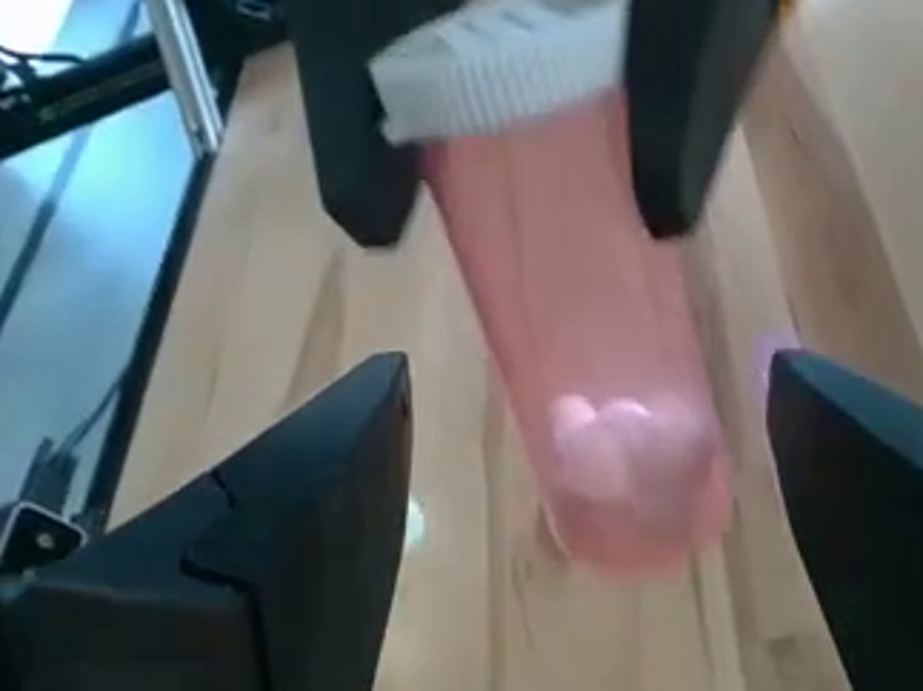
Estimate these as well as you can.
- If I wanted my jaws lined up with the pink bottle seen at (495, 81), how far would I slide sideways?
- 0.013 meters left
